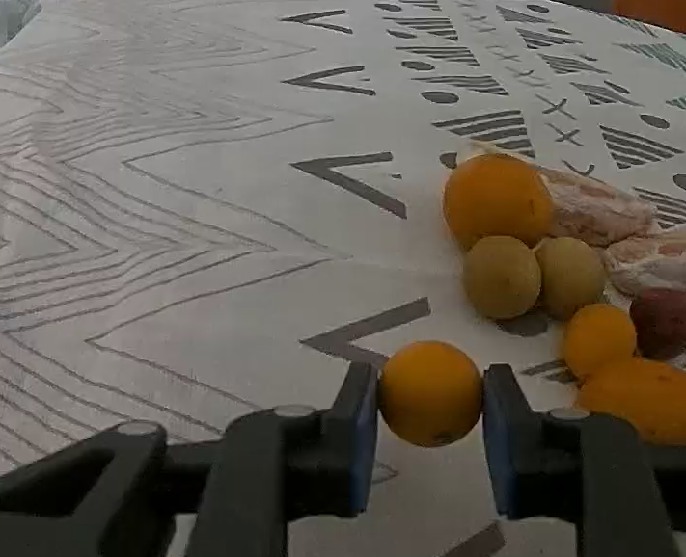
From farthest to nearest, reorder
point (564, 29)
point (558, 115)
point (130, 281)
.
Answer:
point (564, 29) > point (558, 115) > point (130, 281)

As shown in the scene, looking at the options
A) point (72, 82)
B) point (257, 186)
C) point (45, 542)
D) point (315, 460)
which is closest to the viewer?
point (45, 542)

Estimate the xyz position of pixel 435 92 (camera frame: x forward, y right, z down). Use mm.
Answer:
(333, 44, -89)

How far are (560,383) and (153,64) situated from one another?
234 millimetres

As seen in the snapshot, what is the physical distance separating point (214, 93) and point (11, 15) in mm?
1404

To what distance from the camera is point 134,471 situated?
0.287ft

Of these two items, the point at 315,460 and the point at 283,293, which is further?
the point at 283,293

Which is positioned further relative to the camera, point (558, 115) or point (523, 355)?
point (558, 115)

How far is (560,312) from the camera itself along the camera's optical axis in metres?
0.227

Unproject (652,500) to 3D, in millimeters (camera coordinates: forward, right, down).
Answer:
(75, 35, 27)

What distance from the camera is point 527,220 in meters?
0.234

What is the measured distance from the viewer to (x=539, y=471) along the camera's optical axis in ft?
0.322

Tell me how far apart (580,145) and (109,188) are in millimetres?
219

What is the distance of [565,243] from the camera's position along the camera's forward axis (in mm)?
230

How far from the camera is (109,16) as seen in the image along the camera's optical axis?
0.361 meters

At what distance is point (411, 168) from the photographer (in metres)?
0.284

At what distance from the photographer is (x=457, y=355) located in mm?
146

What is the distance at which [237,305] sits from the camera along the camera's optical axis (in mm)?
212

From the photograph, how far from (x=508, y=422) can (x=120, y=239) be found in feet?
0.503

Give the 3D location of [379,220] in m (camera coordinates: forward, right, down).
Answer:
(0.256, 0.013, -0.021)

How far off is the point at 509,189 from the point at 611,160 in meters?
0.123

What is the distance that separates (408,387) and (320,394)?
0.177 ft

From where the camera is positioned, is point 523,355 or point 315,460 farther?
point 523,355
